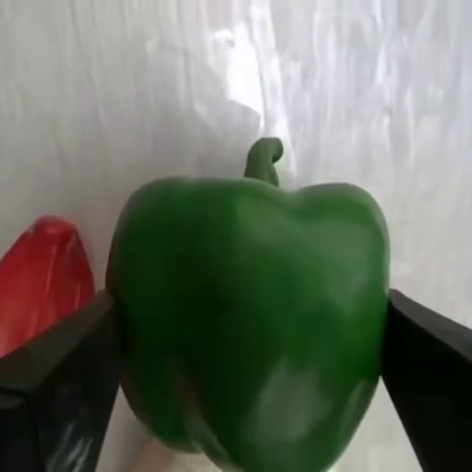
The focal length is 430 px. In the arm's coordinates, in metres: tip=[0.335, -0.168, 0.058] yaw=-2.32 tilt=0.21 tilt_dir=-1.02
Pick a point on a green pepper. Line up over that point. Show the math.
Green pepper: at (251, 327)
Going straight down, the gripper lands at: (245, 310)
Gap right in the picture ≈ -0.004 m
Gap up in the picture ≈ 0.006 m (as if seen from straight overhead; perspective puts the point's pixel below the landing spot)
Picture right, in the arm's axes = (cos(yaw), sin(yaw)) = (cos(-2.32), sin(-2.32)) = (-0.681, -0.732)
Picture up, in the arm's axes = (-sin(yaw), cos(yaw)) = (0.732, -0.681)
Move = gap right × picture right + gap up × picture up = -0.004 × (-0.681, -0.732) + 0.006 × (0.732, -0.681) = (0.007, -0.001) m
New position = tip + move = (0.335, -0.168) + (0.007, -0.001) = (0.342, -0.169) m
Length of the move = √(0.007² + (-0.001)²) = 0.007 m
Lined up already (within 0.02 m)? 0.007 < 0.02, so yes
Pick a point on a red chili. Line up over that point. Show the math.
Red chili: at (33, 308)
Going straight down, the gripper lands at: (245, 310)
Gap right in the picture ≈ -0.063 m
Gap up in the picture ≈ -0.007 m
Picture right, in the arm's axes = (cos(yaw), sin(yaw)) = (cos(-2.32), sin(-2.32)) = (-0.681, -0.732)
Picture up, in the arm's axes = (-sin(yaw), cos(yaw)) = (0.732, -0.681)
Move = gap right × picture right + gap up × picture up = -0.063 × (-0.681, -0.732) + (-0.007) × (0.732, -0.681) = (0.038, 0.051) m
New position = tip + move = (0.335, -0.168) + (0.038, 0.051) = (0.373, -0.117) m
Length of the move = √(0.038² + 0.051²) = 0.064 m
Lined up already (within 0.02 m)? 0.064 ≥ 0.02, so no
